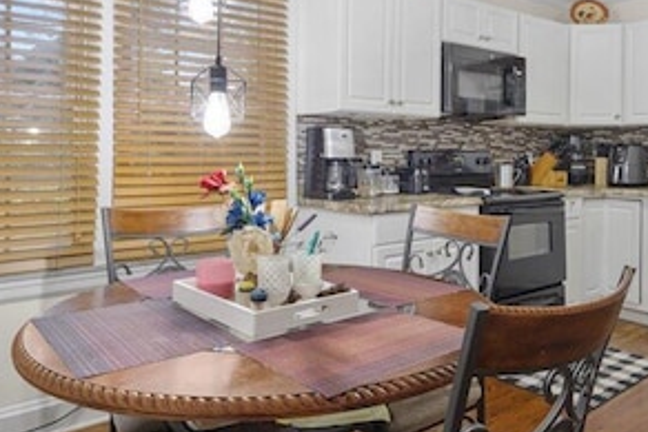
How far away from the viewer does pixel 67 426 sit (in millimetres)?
2653

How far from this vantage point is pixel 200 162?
2.96 m

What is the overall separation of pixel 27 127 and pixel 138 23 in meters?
0.67

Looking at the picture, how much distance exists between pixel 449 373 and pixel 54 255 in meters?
1.99

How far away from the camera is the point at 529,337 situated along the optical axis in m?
0.83

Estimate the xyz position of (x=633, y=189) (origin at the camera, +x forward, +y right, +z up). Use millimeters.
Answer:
(4051, 2189, 190)

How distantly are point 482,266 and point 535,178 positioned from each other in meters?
1.40

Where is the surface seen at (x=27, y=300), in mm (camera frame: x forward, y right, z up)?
(2548, -1184, -336)

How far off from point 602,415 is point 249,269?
1.94 m

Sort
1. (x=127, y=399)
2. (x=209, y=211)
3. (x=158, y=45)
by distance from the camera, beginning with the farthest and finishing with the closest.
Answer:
(x=158, y=45) > (x=209, y=211) > (x=127, y=399)

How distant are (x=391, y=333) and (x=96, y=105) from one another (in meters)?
1.90

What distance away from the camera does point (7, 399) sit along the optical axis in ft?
8.26

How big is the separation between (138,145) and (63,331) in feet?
5.06

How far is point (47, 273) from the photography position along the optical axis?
2.59 meters

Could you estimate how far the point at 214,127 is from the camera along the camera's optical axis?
174 cm

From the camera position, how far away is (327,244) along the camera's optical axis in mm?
3255

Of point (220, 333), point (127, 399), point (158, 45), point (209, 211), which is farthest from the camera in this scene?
point (158, 45)

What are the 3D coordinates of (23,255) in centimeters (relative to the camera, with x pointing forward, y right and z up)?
(252, -119, -16)

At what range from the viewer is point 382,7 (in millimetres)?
3248

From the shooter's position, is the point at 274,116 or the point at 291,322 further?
the point at 274,116

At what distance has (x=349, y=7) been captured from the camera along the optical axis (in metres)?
3.11

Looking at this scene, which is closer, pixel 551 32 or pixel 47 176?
pixel 47 176

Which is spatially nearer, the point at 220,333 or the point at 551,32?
the point at 220,333
